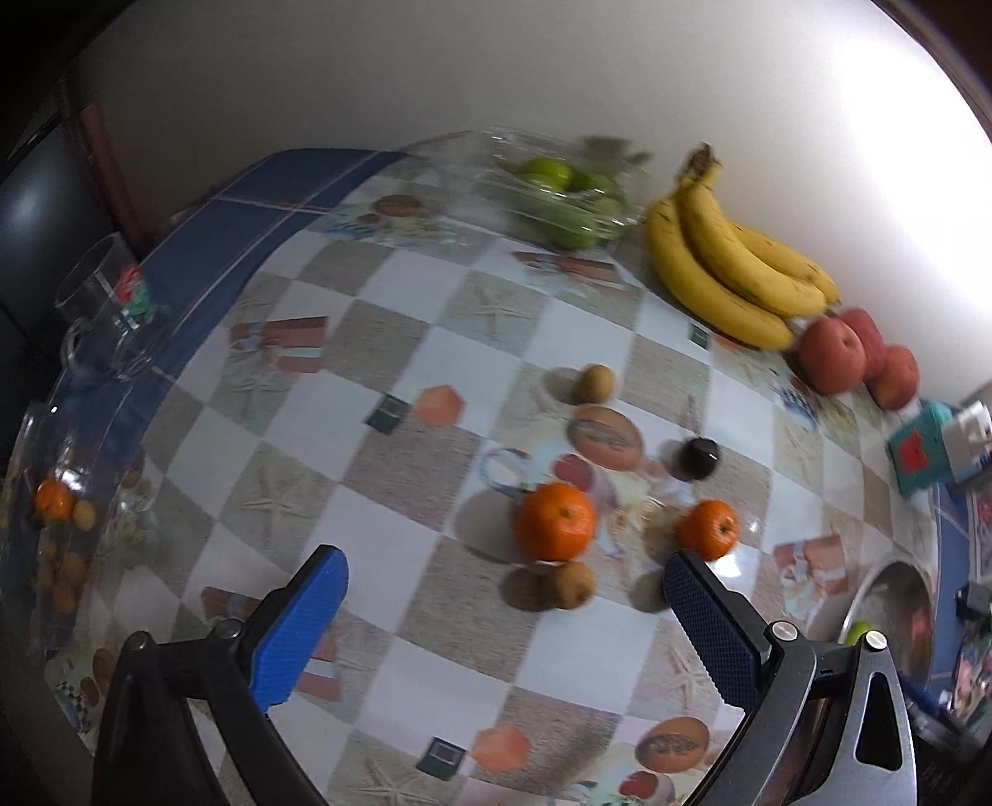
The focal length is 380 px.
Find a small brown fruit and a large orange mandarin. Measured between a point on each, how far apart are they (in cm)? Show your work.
Small brown fruit: pixel (570, 586), depth ≈ 17.3 cm
Large orange mandarin: pixel (556, 516), depth ≈ 17.6 cm
Gap in the image plane ≈ 3.6 cm
Depth gap = 17.6 - 17.3 = 0.3 cm
Total distance = sqrt(gap in the image plane^2 + depth gap^2) = sqrt(3.6^2 + 0.3^2) = 3.6 cm
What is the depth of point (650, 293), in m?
0.295
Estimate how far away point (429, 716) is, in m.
0.157
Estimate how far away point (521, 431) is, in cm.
23.0
